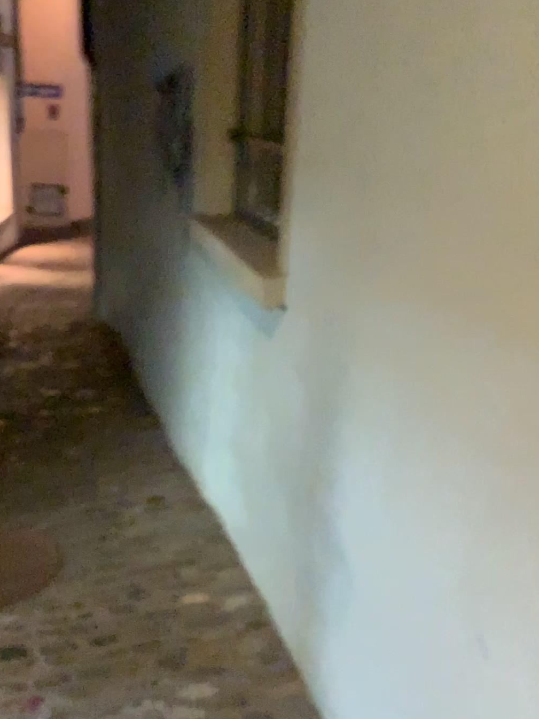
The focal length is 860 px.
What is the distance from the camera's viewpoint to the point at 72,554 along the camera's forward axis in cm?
297

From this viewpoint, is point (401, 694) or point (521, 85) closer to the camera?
point (521, 85)

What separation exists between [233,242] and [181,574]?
1171mm

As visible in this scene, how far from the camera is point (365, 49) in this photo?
6.36ft

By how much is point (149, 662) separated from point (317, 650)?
1.52ft

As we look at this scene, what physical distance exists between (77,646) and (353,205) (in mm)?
1436

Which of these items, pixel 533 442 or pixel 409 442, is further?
pixel 409 442

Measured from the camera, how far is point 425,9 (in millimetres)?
1614

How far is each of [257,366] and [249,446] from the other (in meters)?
0.29

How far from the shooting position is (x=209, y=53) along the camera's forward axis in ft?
11.4

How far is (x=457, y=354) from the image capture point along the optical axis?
1.49 meters

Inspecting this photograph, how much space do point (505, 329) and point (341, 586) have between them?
981 millimetres

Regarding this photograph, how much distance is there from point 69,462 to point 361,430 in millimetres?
2187

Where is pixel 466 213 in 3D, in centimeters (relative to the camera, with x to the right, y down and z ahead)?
(33, -24, 145)

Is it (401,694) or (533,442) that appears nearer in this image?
(533,442)

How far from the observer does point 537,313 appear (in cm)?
121

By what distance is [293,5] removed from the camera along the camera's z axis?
2.81 meters

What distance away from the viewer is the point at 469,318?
4.73 feet

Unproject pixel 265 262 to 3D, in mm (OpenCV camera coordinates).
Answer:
(-14, -329, 2911)

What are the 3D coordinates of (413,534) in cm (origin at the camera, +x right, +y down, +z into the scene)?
(28, 34, 166)

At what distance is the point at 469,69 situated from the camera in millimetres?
1438
